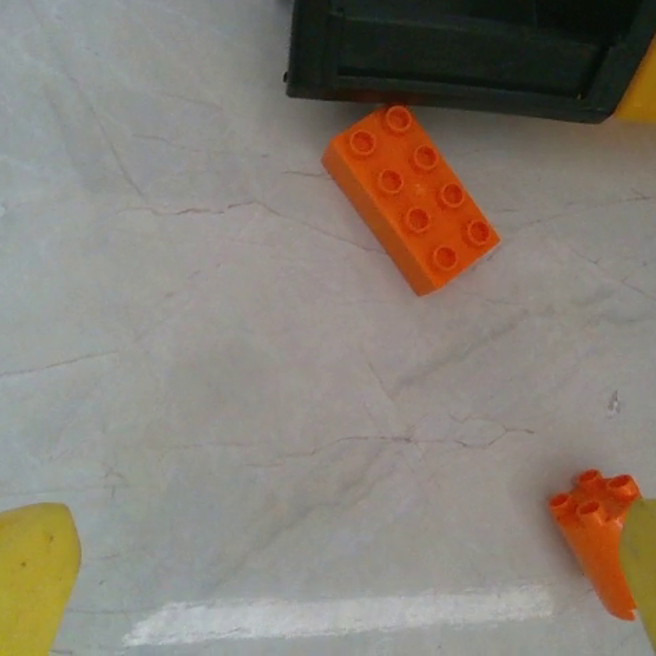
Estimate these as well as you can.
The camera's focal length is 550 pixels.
[request] Tapping the small orange lego seen at x=595, y=540 on its left side as the camera sees it: will that move the small orange lego seen at x=595, y=540 away from the oblong orange lego seen at x=410, y=198?
A) yes
B) no
[reply] A
[request] Would a rule saying the gripper must be to the right of the small orange lego seen at x=595, y=540, in the camera's view, be satisfied?
A) yes
B) no
[reply] B
